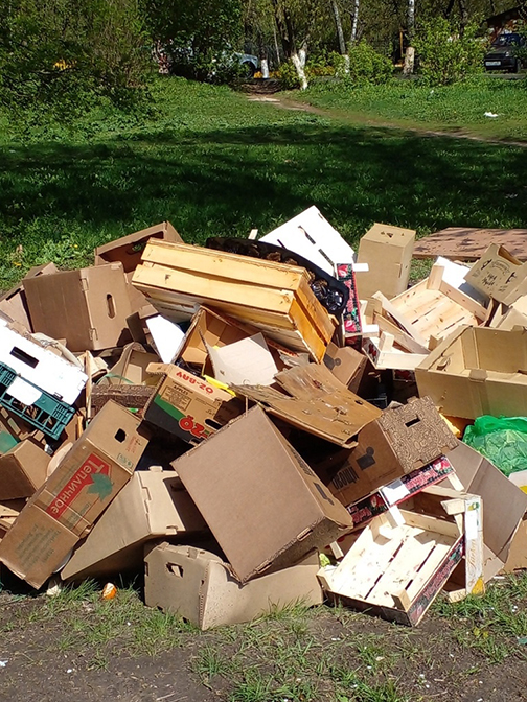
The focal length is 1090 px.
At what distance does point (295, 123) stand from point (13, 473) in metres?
21.0

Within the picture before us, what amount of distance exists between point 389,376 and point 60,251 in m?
6.41

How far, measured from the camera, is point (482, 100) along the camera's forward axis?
91.4 ft

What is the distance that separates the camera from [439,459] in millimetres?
4524

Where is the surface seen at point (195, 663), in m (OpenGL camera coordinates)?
(-0.24, -1.12, -3.90)

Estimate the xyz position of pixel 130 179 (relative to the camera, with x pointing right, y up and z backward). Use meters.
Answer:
(-1.88, 2.43, -15.58)

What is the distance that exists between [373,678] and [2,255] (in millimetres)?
8313

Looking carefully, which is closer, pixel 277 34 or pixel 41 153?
pixel 41 153

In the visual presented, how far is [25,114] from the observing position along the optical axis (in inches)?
465

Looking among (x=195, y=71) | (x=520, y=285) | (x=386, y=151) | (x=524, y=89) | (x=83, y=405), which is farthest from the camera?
(x=195, y=71)

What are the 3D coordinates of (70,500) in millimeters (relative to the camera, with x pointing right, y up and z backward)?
(-775, -606, -4438)

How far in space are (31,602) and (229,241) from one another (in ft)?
7.64

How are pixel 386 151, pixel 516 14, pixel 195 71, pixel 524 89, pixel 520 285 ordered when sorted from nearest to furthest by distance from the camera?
pixel 520 285, pixel 386 151, pixel 524 89, pixel 195 71, pixel 516 14

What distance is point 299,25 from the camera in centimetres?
3668

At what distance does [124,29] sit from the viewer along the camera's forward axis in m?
25.6

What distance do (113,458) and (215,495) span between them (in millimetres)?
468

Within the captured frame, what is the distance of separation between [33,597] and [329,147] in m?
16.3

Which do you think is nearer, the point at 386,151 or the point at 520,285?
the point at 520,285

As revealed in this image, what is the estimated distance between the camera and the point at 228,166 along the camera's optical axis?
1725cm

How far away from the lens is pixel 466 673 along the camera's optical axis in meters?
3.90

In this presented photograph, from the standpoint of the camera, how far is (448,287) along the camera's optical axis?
6.68 meters

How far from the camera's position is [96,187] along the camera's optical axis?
1488cm

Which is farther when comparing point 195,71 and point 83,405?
point 195,71
